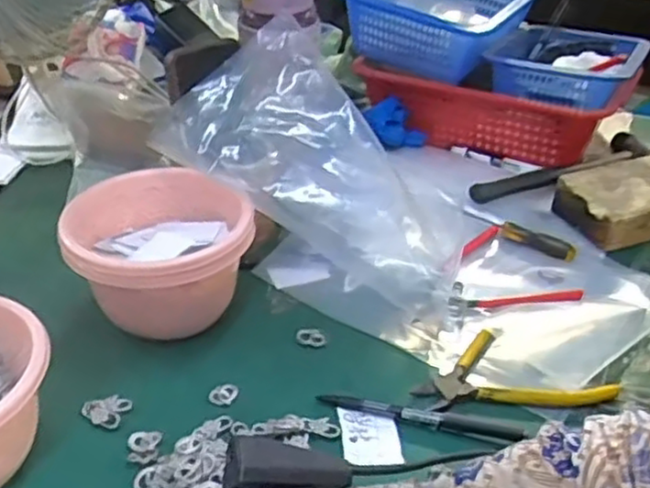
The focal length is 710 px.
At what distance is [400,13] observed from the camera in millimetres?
787

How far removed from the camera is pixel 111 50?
0.887m

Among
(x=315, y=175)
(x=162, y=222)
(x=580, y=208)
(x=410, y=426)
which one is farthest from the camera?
(x=580, y=208)

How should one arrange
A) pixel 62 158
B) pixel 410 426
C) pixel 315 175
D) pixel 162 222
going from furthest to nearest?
pixel 62 158 → pixel 162 222 → pixel 315 175 → pixel 410 426

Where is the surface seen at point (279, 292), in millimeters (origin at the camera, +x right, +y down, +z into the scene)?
(-42, 44, 648)

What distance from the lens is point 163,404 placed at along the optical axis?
0.528m

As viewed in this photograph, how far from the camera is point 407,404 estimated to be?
52.9 cm

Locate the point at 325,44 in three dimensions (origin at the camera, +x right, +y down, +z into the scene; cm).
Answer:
(0.1, -28.0, 101.4)

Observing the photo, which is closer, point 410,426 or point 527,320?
point 410,426

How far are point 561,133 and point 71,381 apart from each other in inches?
22.62

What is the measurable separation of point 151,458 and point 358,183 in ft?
0.862

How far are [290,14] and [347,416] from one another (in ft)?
1.269

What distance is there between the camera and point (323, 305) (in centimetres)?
63.8

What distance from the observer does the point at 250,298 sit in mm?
646

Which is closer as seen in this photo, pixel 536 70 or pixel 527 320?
pixel 527 320

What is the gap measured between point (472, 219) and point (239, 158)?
0.275 meters

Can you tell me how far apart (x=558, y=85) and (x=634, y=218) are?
179 millimetres

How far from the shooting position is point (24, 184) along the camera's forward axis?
81.6cm

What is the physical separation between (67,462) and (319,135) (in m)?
0.320

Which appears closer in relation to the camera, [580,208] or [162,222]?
[162,222]

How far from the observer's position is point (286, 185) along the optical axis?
56.7 cm

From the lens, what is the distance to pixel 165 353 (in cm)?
57.5

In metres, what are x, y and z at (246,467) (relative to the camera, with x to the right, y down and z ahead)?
(-0.043, 0.123, 0.389)
